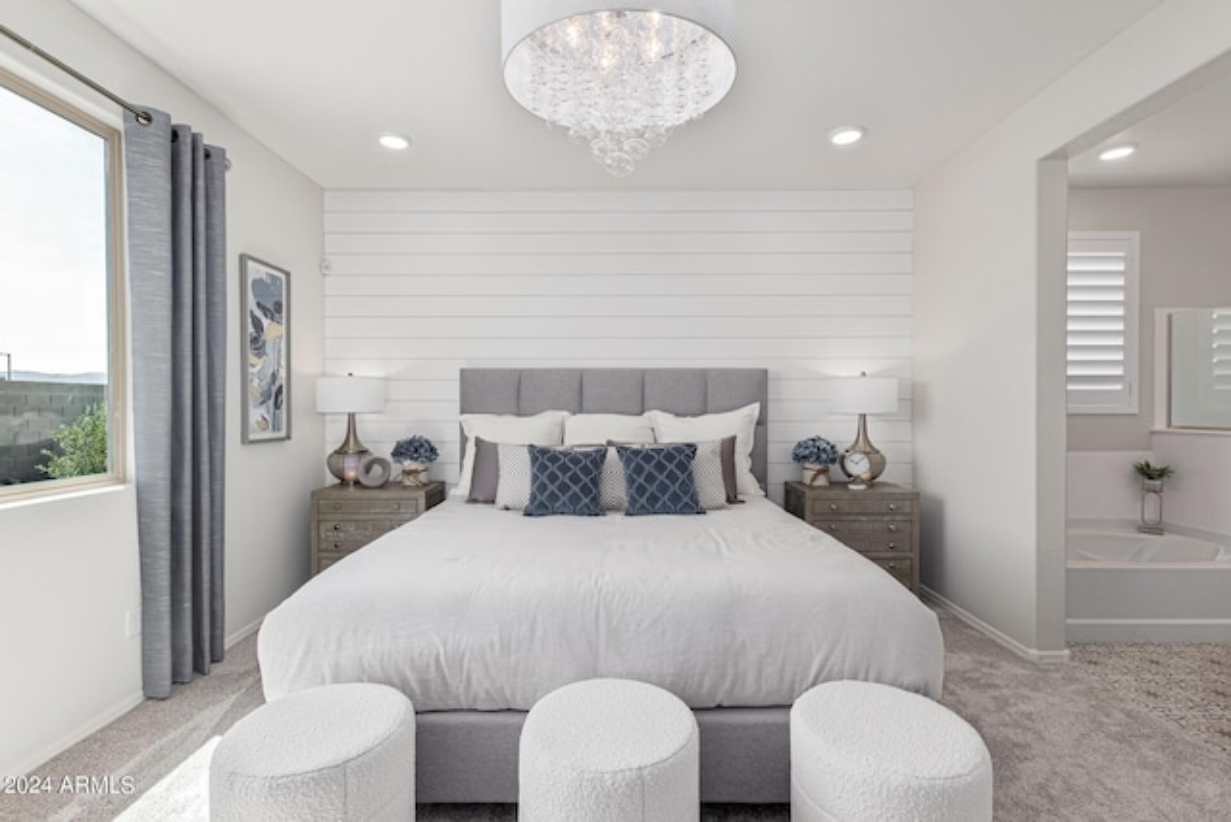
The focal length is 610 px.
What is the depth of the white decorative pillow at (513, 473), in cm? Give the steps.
Opposite edges: (516, 444), (512, 510)
Physical span ≈ 34.0 cm
Span in pixels = √((516 - 512)² + (510 - 444)²) = 66 px
Depth = focal length · physical span / span in pixels = 610 · 34.0 / 66 = 314.2 cm
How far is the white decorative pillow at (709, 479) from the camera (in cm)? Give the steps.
Opposite edges: (705, 441), (712, 510)
Physical span ≈ 35.5 cm
Span in pixels = √((712 - 705)² + (510 - 441)²) = 69 px
Depth = focal length · physical span / span in pixels = 610 · 35.5 / 69 = 313.8 cm
